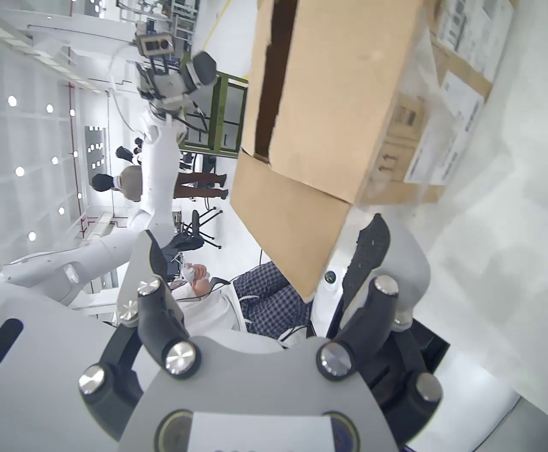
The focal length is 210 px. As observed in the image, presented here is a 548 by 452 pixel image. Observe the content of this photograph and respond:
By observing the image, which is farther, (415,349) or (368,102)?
(368,102)

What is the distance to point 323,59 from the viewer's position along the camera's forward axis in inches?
7.34

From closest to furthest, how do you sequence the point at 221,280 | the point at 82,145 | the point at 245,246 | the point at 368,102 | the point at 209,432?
the point at 209,432
the point at 368,102
the point at 221,280
the point at 245,246
the point at 82,145

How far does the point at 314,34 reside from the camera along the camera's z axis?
18.9 centimetres

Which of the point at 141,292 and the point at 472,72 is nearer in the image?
the point at 141,292

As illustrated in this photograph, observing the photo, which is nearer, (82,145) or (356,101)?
(356,101)

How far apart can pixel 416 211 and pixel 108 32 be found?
6.837m

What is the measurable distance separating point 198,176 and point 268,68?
2861mm

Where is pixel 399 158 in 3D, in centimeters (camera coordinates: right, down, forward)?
(12.2, -5.4, 17.6)

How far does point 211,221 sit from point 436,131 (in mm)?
3660

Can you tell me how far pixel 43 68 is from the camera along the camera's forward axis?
4.192 metres

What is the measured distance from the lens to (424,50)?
5.26 inches

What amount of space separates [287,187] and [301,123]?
83mm

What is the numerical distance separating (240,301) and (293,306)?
10.40 inches

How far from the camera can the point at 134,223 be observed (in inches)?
20.91

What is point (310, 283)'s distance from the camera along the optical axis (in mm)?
241

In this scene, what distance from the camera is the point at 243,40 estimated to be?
2.427 metres

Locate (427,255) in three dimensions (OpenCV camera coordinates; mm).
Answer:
(226, 51, 268)

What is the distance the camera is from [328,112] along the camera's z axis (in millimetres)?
191

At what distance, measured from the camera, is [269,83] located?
288 millimetres

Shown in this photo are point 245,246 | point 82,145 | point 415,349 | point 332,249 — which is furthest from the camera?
point 82,145

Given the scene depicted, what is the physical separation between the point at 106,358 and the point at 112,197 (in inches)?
282.88

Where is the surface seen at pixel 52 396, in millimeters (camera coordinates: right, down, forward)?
(-244, 208, 211)
